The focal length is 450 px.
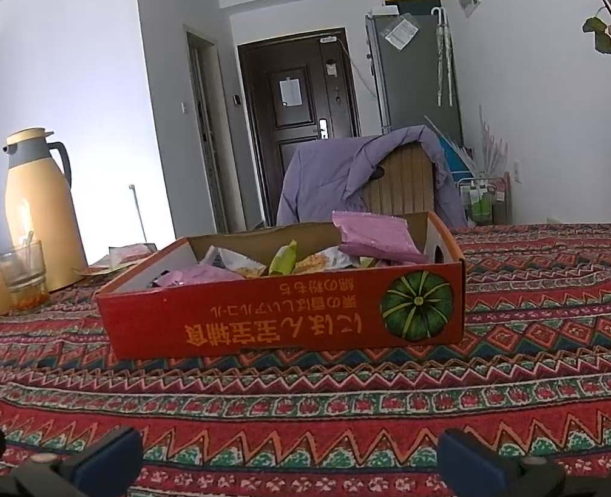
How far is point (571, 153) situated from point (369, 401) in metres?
1.338

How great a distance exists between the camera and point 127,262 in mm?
759

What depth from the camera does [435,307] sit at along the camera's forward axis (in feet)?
1.143

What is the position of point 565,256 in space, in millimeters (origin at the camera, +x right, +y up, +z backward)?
(352, 3, -543)

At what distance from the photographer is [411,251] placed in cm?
37.7

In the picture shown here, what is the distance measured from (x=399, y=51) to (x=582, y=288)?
9.559 feet

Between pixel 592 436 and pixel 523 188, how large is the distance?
71.32 inches

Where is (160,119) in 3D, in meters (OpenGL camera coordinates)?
(-0.981, 0.915, -2.934)

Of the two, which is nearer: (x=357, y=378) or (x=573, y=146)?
(x=357, y=378)

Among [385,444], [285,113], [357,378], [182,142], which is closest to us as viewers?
[385,444]

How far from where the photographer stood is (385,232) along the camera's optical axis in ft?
1.330

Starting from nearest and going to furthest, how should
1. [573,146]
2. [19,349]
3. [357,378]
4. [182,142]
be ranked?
[357,378], [19,349], [573,146], [182,142]

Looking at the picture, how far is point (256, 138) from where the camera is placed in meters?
4.968

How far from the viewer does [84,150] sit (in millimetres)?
2902

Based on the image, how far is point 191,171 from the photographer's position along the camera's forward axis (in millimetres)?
3384

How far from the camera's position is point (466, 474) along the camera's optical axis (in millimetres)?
99

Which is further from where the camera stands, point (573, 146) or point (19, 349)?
point (573, 146)

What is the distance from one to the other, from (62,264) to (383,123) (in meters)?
2.759

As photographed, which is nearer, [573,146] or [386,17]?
[573,146]

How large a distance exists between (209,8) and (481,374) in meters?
4.624

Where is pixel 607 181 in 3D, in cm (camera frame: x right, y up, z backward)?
(82.5, 22.0, -103.5)

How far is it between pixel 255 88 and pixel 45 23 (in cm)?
254.3

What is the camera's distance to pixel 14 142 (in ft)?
2.308
